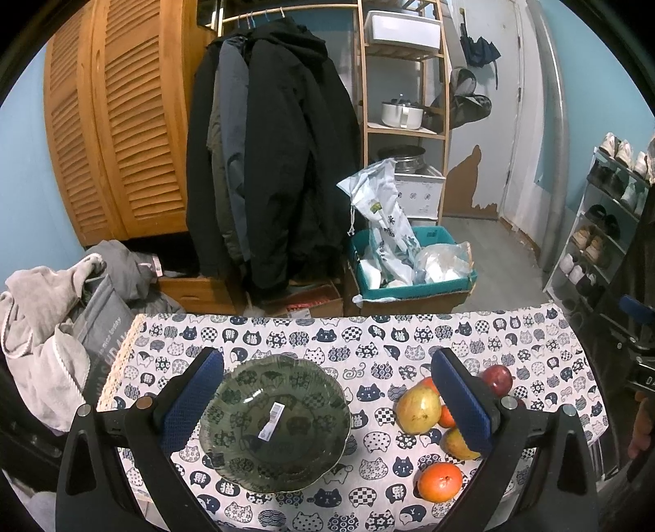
Prompt: Depth estimate for the surface at (309, 433), please. (Unit: cm) Leave out the unit.
Response: 35.2

Prompt: Could you tell me how far apart the surface at (518, 145) and the surface at (309, 433) really are? (Unit: cm) Leave out the unit.
Response: 209.1

Prompt: Check whether the distance from the camera to the surface at (283, 73) is below 23 cm. Answer yes or no.
Response: No.

Prompt: How far back from the lens is the surface at (185, 436)? (Unit: cm) Leave out the unit.
Response: 7.0

Prompt: Tell me which of the surface at (416, 244) and the surface at (482, 309) is more distant from the lens.
Response: surface at (482, 309)

Prompt: Does the surface at (518, 145) or the surface at (359, 141) sit farther from the camera?
Response: surface at (518, 145)

Prompt: Based on this photo, what's the distance between the surface at (359, 141) and the surface at (283, 73)? (Unit: cm) Leave out the unit.
Response: 35.4

